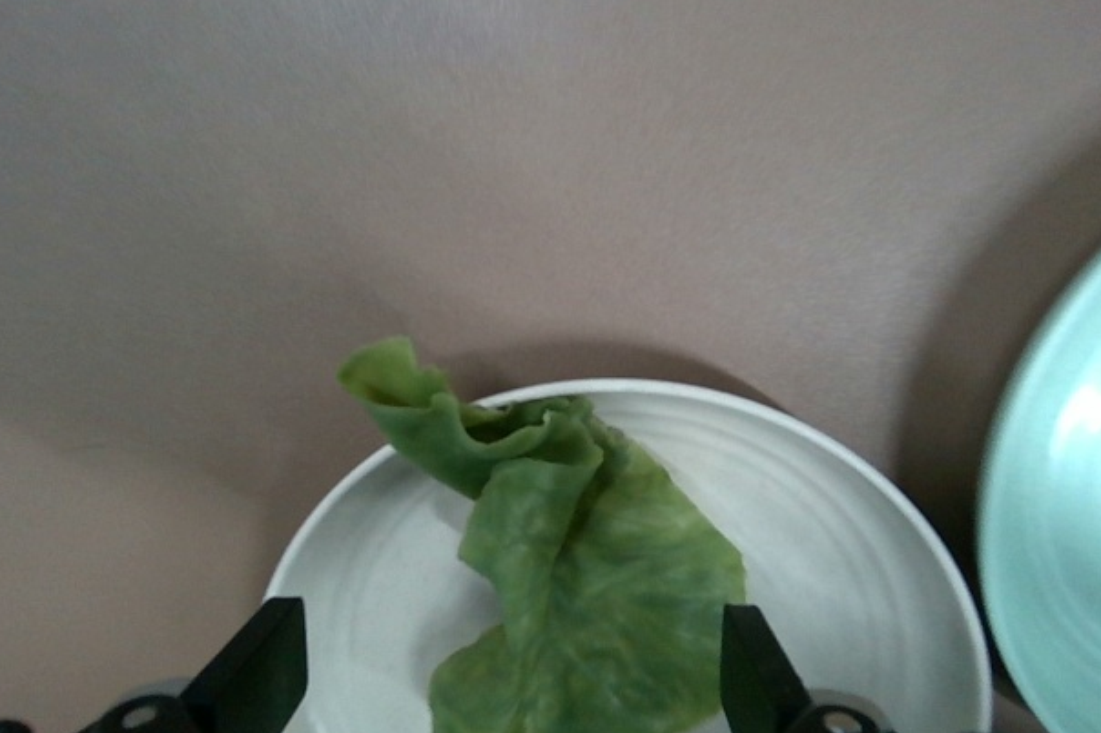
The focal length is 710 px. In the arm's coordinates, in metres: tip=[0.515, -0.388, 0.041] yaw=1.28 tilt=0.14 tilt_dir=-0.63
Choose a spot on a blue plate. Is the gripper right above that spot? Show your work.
Blue plate: at (1058, 489)
Going straight down, the gripper lands at: (521, 603)
Error right in the image ≈ 0.140 m
Error up in the image ≈ 0.023 m
Image right, in the arm's axes = (cos(yaw), sin(yaw)) = (cos(1.28), sin(1.28)) = (0.287, 0.958)
Image up, in the arm's axes = (-sin(yaw), cos(yaw)) = (-0.958, 0.287)
Move = error right * image right + error up * image up = 0.140 * (0.287, 0.958) + 0.023 * (-0.958, 0.287) = (0.018, 0.141) m
Target = tip + move = (0.515, -0.388) + (0.018, 0.141) = (0.533, -0.247) m
Length of the move = sqrt(0.018^2 + 0.141^2) = 0.142 m
Lined up (within 0.02 m)? 0.142 >= 0.02, so no
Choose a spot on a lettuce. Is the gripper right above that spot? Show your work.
Lettuce: at (613, 577)
Going straight down, the gripper lands at: (521, 603)
Error right in the image ≈ 0.023 m
Error up in the image ≈ 0.003 m
Image right, in the arm's axes = (cos(yaw), sin(yaw)) = (cos(1.28), sin(1.28)) = (0.287, 0.958)
Image up, in the arm's axes = (-sin(yaw), cos(yaw)) = (-0.958, 0.287)
Move = error right * image right + error up * image up = 0.023 * (0.287, 0.958) + 0.003 * (-0.958, 0.287) = (0.004, 0.023) m
Target = tip + move = (0.515, -0.388) + (0.004, 0.023) = (0.519, -0.365) m
Length of the move = sqrt(0.004^2 + 0.023^2) = 0.023 m
Lined up (within 0.02 m)? 0.023 >= 0.02, so no
